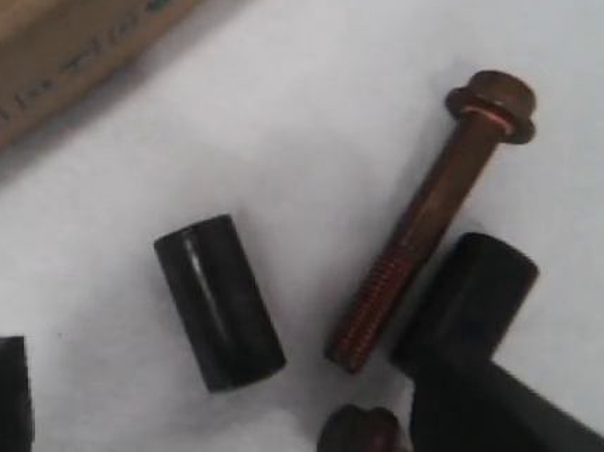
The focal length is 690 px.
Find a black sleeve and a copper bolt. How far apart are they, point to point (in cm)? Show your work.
Black sleeve: at (217, 302), depth ≈ 12.7 cm
Copper bolt: at (432, 216), depth ≈ 13.9 cm
Gap across the image ≈ 4.6 cm
Depth gap = 13.9 - 12.7 = 1.2 cm
Distance = √(gap across the image² + depth gap²) = √(4.6² + 1.2²) = 4.8 cm
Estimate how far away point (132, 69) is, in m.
0.145
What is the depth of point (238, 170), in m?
0.145
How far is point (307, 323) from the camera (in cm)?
14.4
